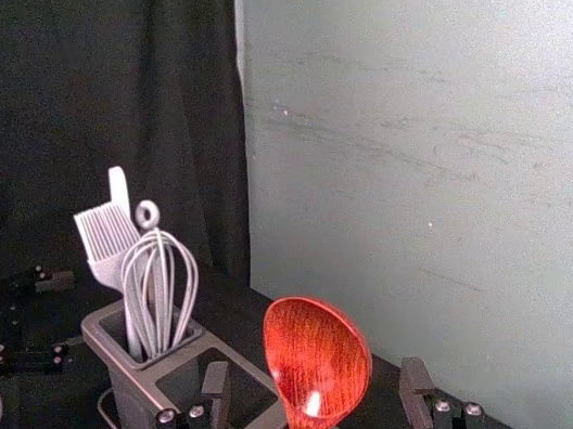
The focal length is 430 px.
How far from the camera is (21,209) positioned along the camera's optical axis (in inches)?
30.17

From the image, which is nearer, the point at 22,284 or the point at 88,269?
the point at 22,284

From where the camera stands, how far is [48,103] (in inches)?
28.46

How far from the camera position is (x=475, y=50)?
0.60m

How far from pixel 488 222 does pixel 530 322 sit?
0.17 m

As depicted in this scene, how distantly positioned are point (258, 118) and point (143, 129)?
0.23 m

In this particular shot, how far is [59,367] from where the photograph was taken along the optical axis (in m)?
0.36

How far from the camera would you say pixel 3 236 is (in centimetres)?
73.1

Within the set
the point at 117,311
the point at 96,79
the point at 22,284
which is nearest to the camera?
the point at 117,311

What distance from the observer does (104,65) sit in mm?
752

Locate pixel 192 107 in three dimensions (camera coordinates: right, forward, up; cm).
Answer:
(-19.1, 86.8, 21.7)

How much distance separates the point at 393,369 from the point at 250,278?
2.137ft

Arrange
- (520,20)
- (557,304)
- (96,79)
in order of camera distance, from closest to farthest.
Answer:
1. (520,20)
2. (557,304)
3. (96,79)

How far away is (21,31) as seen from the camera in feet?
2.16

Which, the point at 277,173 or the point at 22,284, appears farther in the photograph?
the point at 277,173

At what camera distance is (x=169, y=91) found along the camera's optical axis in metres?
0.84

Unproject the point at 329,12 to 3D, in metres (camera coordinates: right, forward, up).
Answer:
(0.072, 0.719, 0.341)

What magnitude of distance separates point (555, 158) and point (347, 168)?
0.33 metres

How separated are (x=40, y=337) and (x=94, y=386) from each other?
0.13 meters

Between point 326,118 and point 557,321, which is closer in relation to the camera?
point 557,321

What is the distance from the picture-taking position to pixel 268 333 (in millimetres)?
227

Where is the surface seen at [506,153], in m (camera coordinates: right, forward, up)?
(0.318, 0.617, 0.089)

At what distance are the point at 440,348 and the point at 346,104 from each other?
0.49 meters
